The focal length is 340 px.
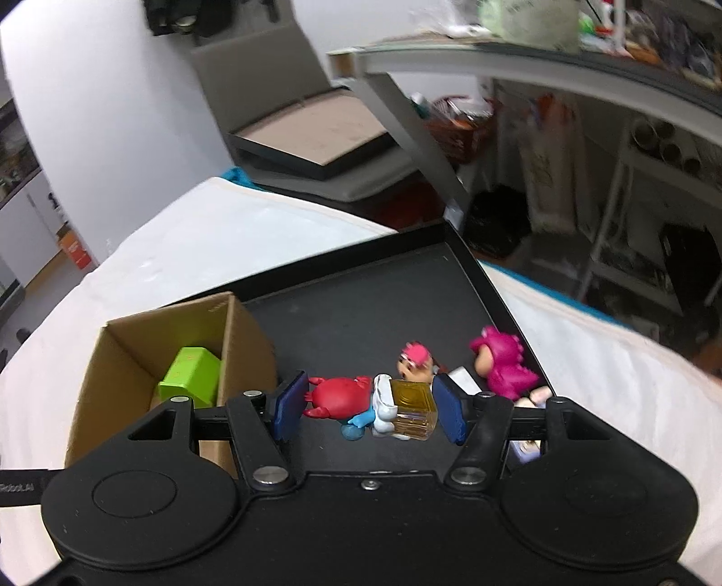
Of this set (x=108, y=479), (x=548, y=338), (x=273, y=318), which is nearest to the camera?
(x=108, y=479)

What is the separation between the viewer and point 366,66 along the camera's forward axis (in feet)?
1.050

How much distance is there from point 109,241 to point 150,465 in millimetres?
1687

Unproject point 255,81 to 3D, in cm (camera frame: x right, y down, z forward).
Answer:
(-31.3, -58.3, 73.6)

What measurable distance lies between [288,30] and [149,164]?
94.7 cm

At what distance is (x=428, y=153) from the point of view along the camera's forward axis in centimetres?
50.8

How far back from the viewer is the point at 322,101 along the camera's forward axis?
2.775 feet

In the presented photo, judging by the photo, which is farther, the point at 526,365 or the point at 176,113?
the point at 176,113

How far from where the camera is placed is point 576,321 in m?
0.277

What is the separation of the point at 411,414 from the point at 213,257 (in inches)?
17.33

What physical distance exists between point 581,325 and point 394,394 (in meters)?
0.237

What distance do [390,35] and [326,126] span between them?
30.9 cm

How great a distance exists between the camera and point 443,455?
0.232m

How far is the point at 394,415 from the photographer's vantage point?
12.3 centimetres

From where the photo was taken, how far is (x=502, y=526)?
42 millimetres

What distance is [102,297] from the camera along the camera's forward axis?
18.61 inches

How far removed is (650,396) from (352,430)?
0.263 metres

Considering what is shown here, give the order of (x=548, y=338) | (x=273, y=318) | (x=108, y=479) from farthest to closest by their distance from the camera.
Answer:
(x=273, y=318) → (x=548, y=338) → (x=108, y=479)

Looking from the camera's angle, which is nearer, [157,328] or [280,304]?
[157,328]

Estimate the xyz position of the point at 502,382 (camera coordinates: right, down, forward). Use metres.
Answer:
(0.101, 0.066, 0.238)

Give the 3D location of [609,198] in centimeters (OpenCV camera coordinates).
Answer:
(42.2, -17.5, 46.7)

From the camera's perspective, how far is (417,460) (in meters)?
0.233

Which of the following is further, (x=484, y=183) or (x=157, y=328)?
(x=484, y=183)
